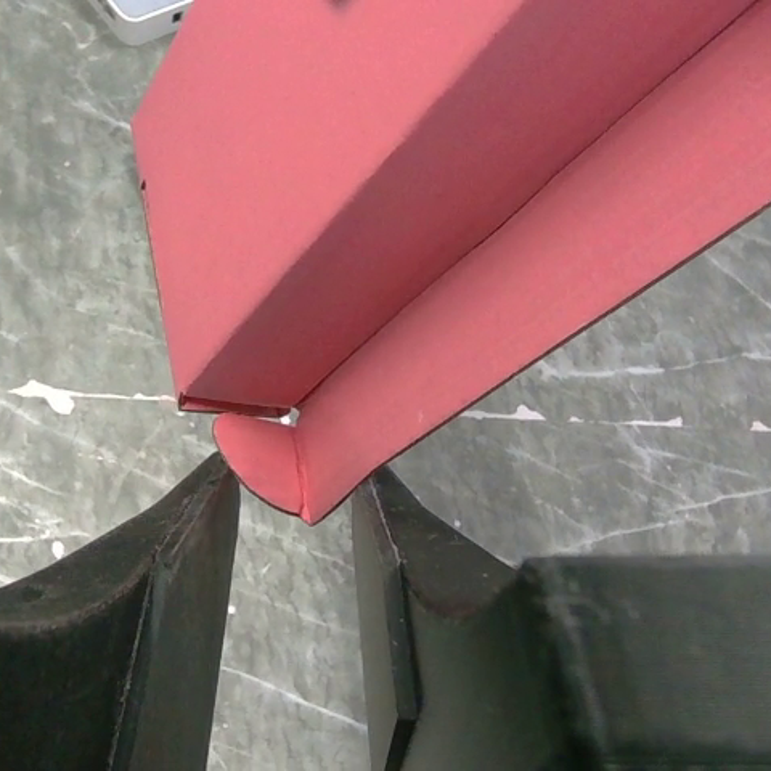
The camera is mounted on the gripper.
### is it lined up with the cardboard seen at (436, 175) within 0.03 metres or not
No.

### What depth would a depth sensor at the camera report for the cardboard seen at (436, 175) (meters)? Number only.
0.095

